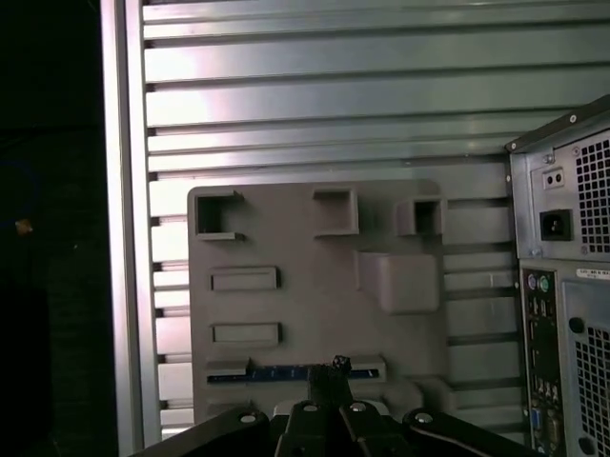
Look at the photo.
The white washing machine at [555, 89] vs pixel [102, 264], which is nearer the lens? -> Not visible.
Camera-to-pixel [407, 69] range in millimetres? Number only. -> 333
Point to a grey holder tray. -> [315, 287]
